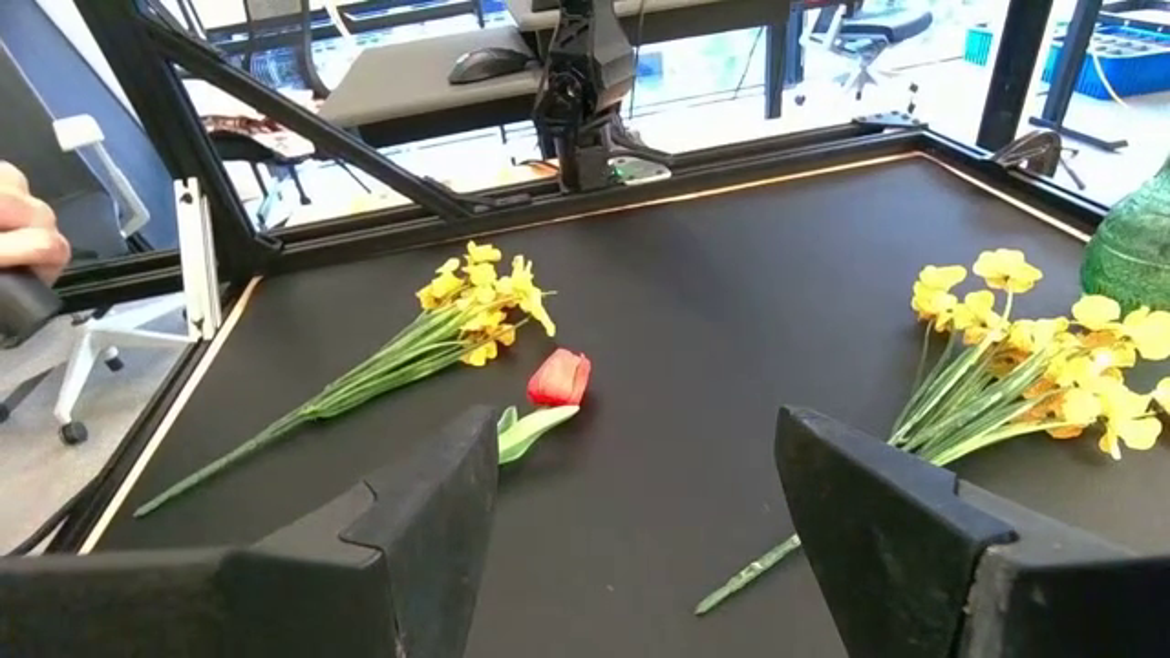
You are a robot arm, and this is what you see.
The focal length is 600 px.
Question: Do you know how wide the red tulip is?
A. 5.5 cm
B. 3.4 cm
Answer: B. 3.4 cm

Question: How far does the red tulip lie from the point of view of this shot?
A. 17.4 cm
B. 36.0 cm
C. 8.4 cm
Answer: B. 36.0 cm

Question: Of the green vase and the stem at (781, 549), which has the smaller depth?
A. the green vase
B. the stem
Answer: B. the stem

